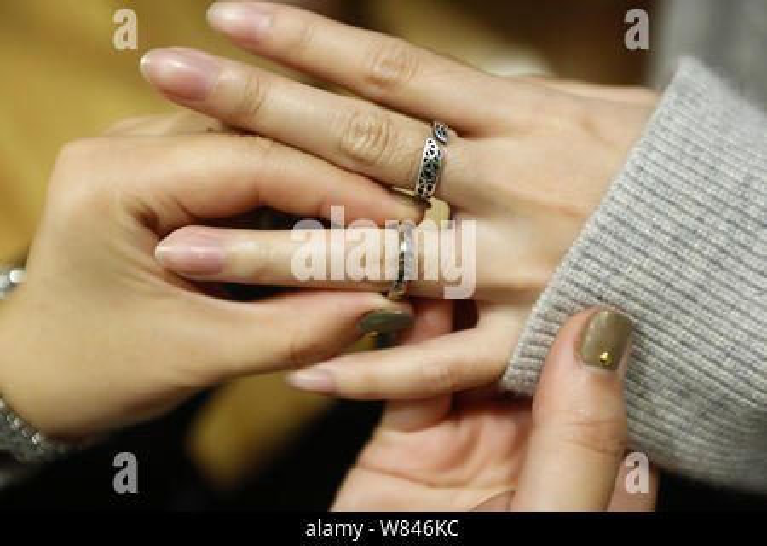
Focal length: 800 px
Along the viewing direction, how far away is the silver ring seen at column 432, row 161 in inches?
~7.7 inches
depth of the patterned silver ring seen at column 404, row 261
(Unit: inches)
~7.7 inches
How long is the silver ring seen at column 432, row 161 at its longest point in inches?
~0.8 inches
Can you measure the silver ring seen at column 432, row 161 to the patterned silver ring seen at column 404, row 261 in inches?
~1.0 inches
